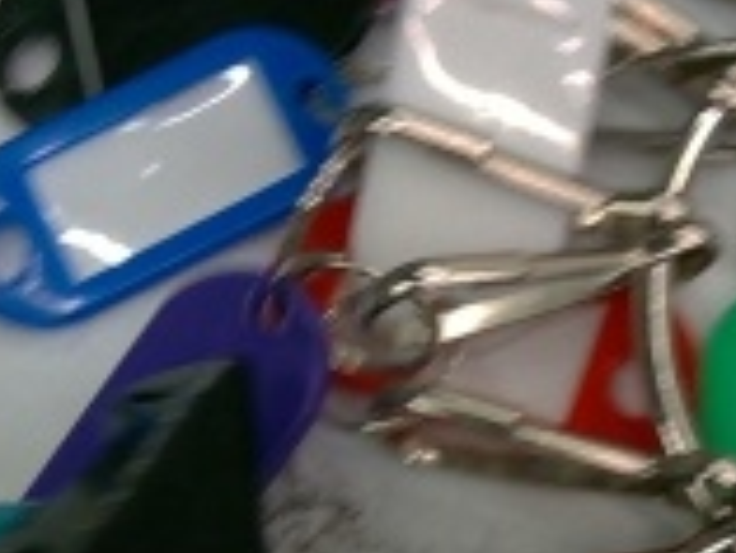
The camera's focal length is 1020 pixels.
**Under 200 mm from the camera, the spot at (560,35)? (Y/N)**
Y.

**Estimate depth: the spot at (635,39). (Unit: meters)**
About 0.116 m from the camera.

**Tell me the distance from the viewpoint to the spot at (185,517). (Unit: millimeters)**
Approximately 74 mm.

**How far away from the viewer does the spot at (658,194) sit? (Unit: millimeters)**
Close to 108 mm.

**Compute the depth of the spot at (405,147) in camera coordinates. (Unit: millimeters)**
Looks like 106 mm.

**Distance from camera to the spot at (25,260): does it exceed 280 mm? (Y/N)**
N.

